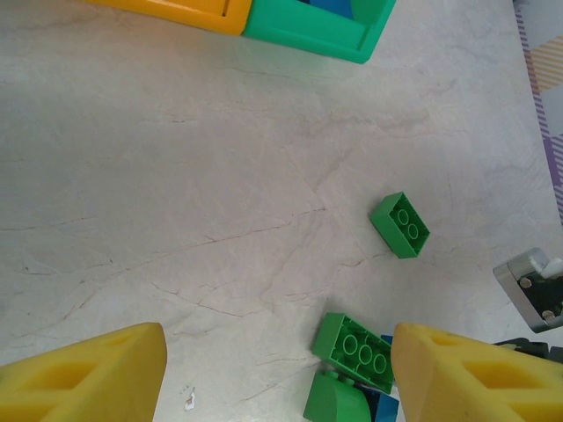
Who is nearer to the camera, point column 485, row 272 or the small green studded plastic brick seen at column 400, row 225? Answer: the small green studded plastic brick seen at column 400, row 225
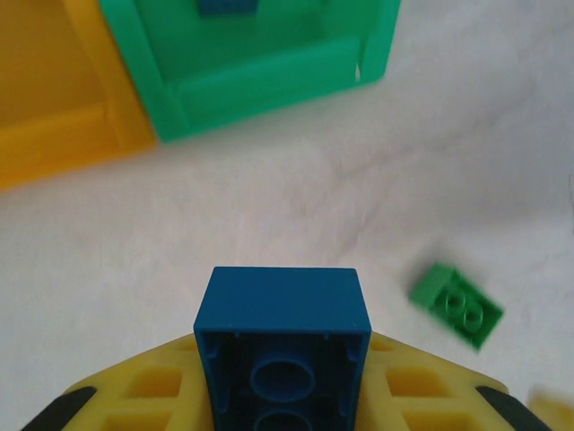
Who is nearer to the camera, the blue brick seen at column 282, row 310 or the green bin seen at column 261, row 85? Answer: the blue brick
